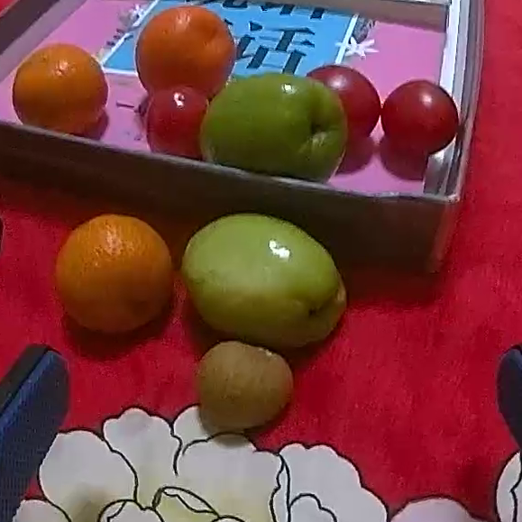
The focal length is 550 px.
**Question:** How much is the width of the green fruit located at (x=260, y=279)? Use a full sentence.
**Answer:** A gripper closing on the green fruit located at (x=260, y=279) needs an opening of about 5.1 cm.

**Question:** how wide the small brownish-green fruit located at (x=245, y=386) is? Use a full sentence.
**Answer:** The real-world width of the small brownish-green fruit located at (x=245, y=386) is close to 2.6 cm.

